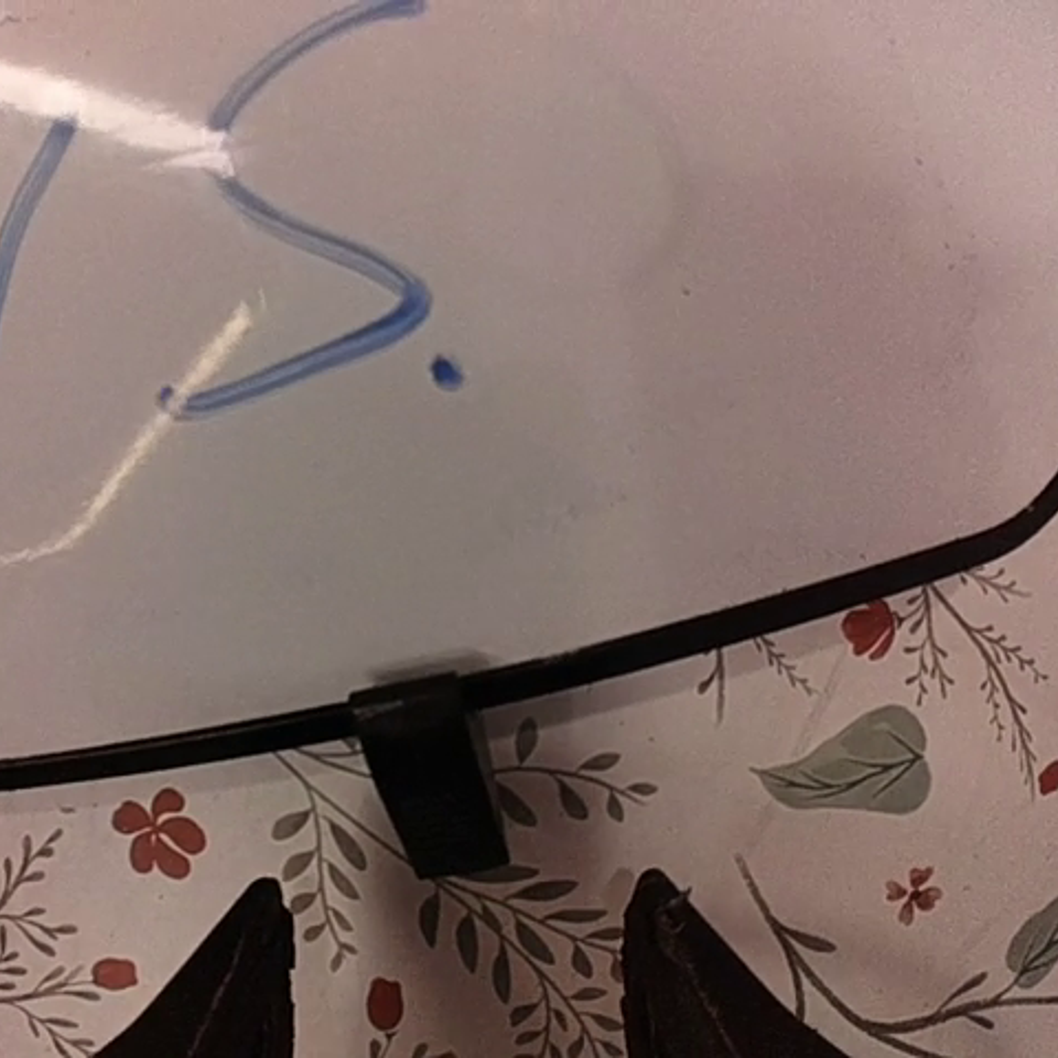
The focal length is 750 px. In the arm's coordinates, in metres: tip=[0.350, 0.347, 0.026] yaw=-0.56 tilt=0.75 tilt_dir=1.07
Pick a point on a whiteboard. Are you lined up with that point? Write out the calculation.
Whiteboard: pixel (219, 362)
Where the gripper would land if lowered straight down: (463, 887)
Offset right in the image ~ -0.021 m
Offset up in the image ~ 0.061 m
Image right, in the arm's axes = (cos(yaw), sin(yaw)) = (cos(-0.56), sin(-0.56)) = (0.847, -0.531)
Image up, in the arm's axes = (-sin(yaw), cos(yaw)) = (0.531, 0.847)
Move = offset right * image right + offset up * image up = -0.021 * (0.847, -0.531) + 0.061 * (0.531, 0.847) = (0.015, 0.063) m
New position = tip + move = (0.350, 0.347) + (0.015, 0.063) = (0.365, 0.410) m
Length of the move = sqrt(0.015**2 + 0.063**2) = 0.065 m
Lined up (within 0.02 m)? 0.065 >= 0.02, so no
